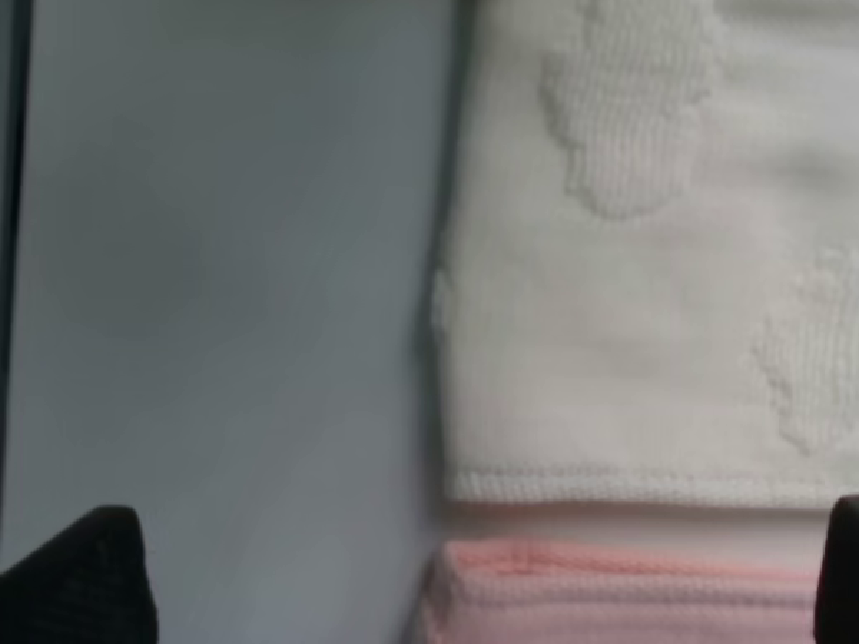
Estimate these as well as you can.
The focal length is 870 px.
[request] What's the lateral misalignment of the pink towel near (643, 600) relative to the jaws?
[reply] Right 3.3cm
[request] From the hand camera, give the pink towel near (643, 600)'s vertical offset from the gripper centerline.
[reply] Down 4.2cm
[request] How far does the hand have to reach forward to get level with the pink towel near (643, 600)?
[reply] 3.1cm
